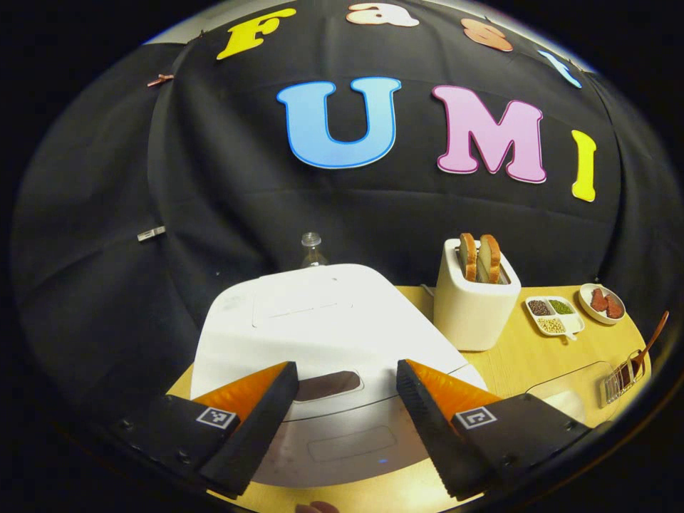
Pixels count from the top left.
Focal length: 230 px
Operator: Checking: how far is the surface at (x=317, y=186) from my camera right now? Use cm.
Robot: About 57.3 centimeters
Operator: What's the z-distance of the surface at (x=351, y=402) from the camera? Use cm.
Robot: About 13.2 centimeters
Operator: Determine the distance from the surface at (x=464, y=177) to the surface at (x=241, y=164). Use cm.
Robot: About 60.1 centimeters
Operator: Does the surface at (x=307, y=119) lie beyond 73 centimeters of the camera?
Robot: No
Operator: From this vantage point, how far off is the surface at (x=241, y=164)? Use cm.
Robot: About 54.9 centimeters
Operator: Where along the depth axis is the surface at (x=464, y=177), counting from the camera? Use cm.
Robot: About 49.1 centimeters
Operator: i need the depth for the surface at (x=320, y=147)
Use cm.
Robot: About 51.4 centimeters
